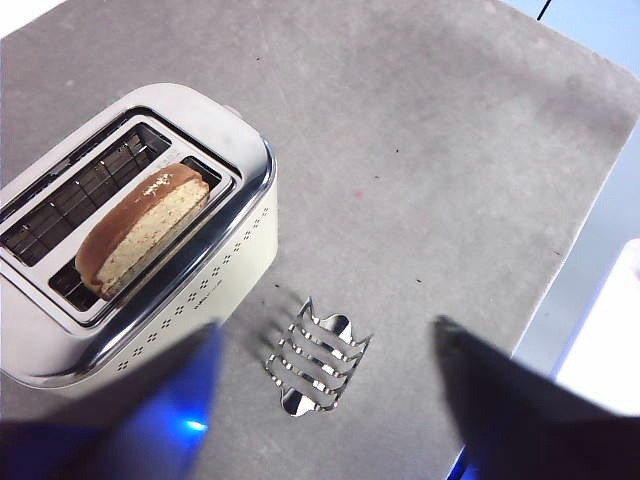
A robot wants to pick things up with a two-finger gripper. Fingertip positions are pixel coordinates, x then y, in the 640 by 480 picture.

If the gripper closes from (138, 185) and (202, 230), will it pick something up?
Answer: Yes

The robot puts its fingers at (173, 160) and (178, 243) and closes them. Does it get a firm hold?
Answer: No

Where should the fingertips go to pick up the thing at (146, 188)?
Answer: [[103, 207], [187, 257]]

